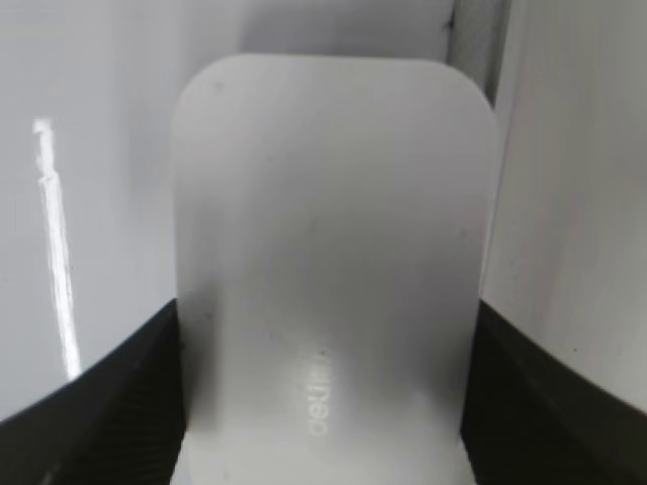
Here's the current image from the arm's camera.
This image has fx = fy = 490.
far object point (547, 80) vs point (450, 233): Point (547, 80).
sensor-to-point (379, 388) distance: 10.5 cm.
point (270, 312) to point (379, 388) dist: 2.8 cm.
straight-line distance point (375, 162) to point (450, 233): 2.0 cm.
